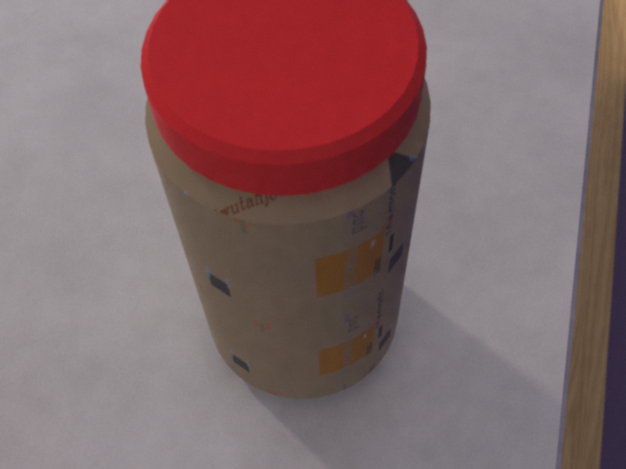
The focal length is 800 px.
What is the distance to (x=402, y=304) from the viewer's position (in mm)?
289

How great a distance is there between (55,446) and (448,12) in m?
0.245

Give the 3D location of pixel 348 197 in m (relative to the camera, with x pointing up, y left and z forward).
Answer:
(0.008, -0.008, 0.171)

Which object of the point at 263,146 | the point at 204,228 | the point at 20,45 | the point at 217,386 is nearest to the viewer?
the point at 263,146

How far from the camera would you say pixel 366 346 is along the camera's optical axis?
245 millimetres

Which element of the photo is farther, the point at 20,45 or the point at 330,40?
the point at 20,45

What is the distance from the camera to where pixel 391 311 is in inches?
9.58

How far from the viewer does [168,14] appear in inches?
6.88

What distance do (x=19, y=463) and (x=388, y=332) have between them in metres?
0.128

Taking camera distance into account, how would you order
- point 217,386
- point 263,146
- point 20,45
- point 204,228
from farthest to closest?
point 20,45 > point 217,386 > point 204,228 > point 263,146

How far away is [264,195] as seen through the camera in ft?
0.554

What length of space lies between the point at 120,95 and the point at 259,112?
198 mm

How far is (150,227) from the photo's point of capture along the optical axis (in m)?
0.308

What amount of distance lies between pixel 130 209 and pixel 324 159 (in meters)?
0.172

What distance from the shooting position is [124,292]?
11.57 inches

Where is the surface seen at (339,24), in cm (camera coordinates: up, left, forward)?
(4.5, -0.6, 17.2)

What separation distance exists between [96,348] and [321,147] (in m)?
0.160

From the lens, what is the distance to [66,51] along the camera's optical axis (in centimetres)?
35.6

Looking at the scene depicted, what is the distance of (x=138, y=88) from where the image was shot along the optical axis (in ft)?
1.128

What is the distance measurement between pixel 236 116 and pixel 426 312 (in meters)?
0.148

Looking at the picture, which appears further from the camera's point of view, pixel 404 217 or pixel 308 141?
pixel 404 217

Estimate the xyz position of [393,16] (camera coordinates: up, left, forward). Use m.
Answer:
(0.047, -0.017, 0.173)
